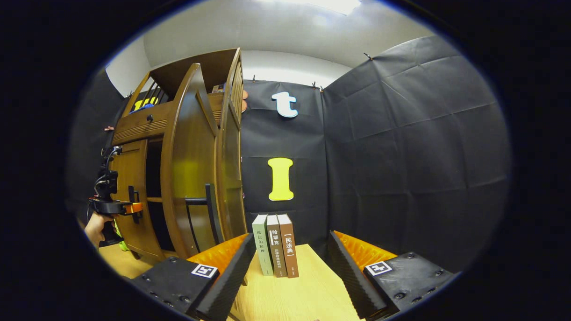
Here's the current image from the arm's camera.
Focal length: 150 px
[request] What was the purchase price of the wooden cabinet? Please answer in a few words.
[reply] The photo cannot show that.
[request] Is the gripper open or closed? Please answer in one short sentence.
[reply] The gripper is open.
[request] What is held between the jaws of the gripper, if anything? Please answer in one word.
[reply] Nothing
[request] What's the distance between the wooden shoe cabinet at [190, 158] and the spot at pixel [320, 245]?
[reply] About 1139 mm
